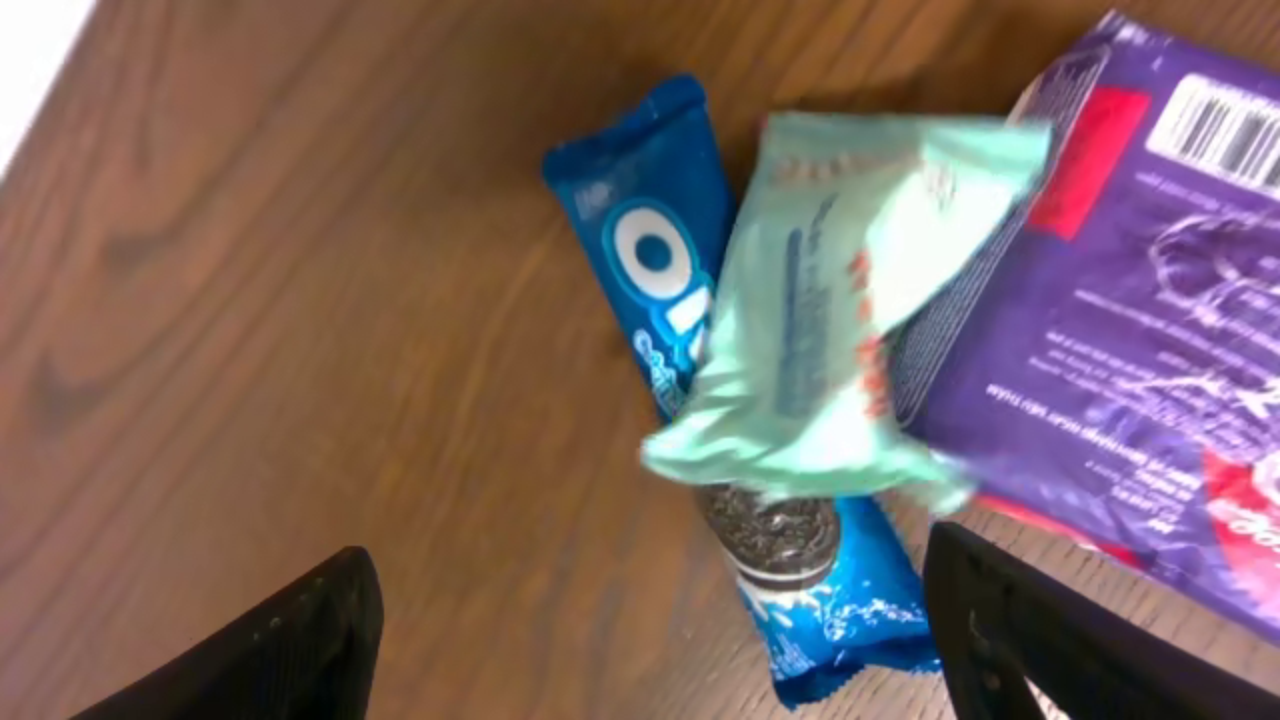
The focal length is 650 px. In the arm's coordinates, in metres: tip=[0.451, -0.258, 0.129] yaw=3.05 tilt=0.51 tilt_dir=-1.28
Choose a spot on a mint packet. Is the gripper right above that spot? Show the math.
Mint packet: pixel (841, 323)
Where the gripper would land: (703, 489)
Offset right in the image ~ 0.037 m
Offset up in the image ~ 0.046 m
Image right, in the arm's axes = (cos(yaw), sin(yaw)) = (cos(3.05), sin(3.05)) = (-0.996, 0.091)
Image up, in the arm's axes = (-sin(yaw), cos(yaw)) = (-0.091, -0.996)
Move = offset right * image right + offset up * image up = 0.037 * (-0.996, 0.091) + 0.046 * (-0.091, -0.996) = (-0.041, -0.042) m
Goal = tip + move = (0.451, -0.258) + (-0.041, -0.042) = (0.410, -0.300) m
Distance to move = sqrt((-0.041)**2 + (-0.042)**2) = 0.059 m
Lined up (within 0.02 m)? 0.059 >= 0.02, so no
